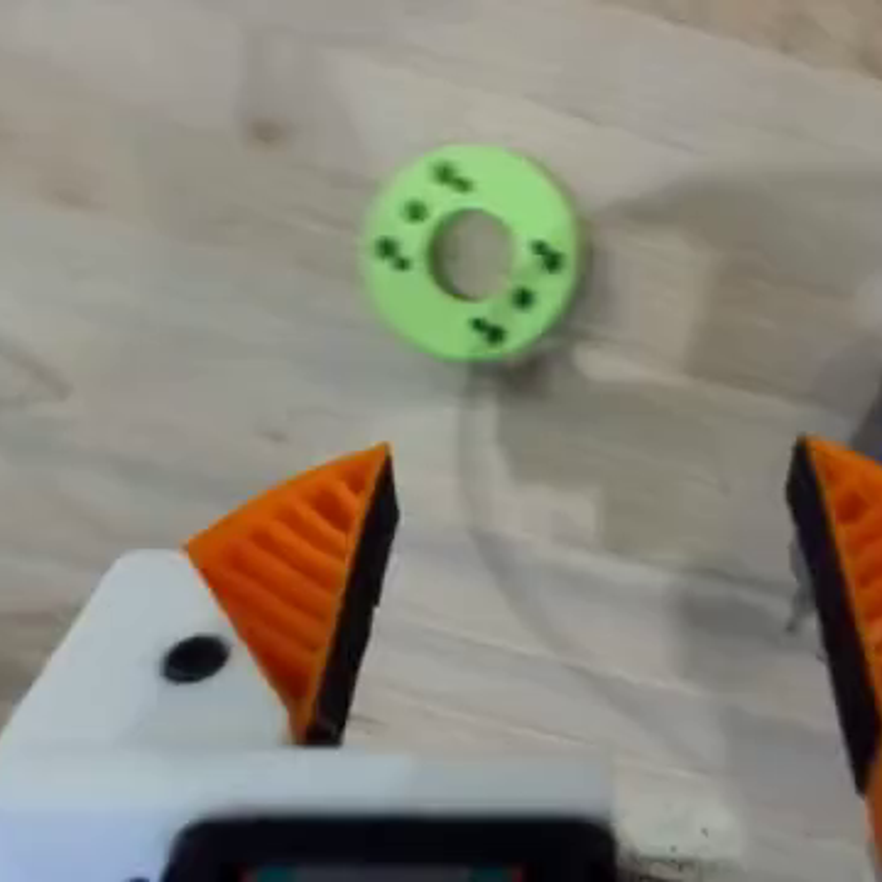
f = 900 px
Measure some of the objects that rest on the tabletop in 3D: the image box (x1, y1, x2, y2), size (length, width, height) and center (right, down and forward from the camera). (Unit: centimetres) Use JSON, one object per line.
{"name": "green ring", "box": [360, 145, 583, 363], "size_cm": [8.7, 8.6, 2.1], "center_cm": [1.5, -7.8, 37.8]}

